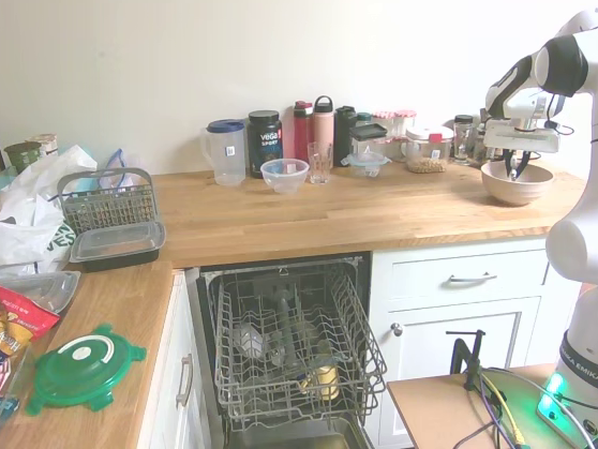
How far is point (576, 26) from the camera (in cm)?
78.4
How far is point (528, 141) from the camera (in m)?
1.229
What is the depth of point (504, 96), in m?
1.045
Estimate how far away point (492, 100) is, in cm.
110.3
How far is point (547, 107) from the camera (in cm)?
106.8
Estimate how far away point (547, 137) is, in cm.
120.5
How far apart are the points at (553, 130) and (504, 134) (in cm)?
12.0
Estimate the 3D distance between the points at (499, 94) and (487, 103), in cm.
7.1
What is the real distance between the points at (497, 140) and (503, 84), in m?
0.273
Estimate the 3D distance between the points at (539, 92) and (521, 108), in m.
0.054
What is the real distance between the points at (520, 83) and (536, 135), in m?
0.328
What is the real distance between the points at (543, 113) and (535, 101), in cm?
4.0
